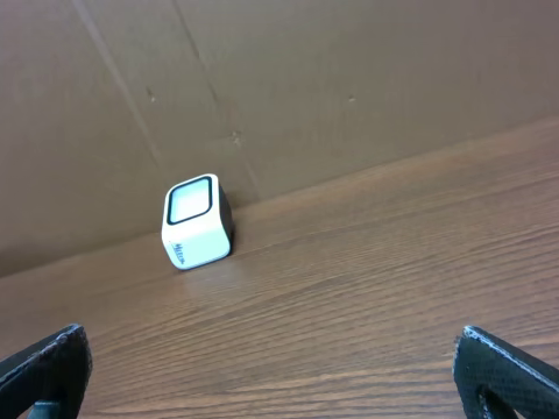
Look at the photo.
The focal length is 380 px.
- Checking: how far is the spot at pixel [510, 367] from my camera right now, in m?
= 0.075
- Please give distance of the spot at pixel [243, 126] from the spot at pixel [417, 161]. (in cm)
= 27.5
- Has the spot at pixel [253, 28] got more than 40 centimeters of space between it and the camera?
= yes
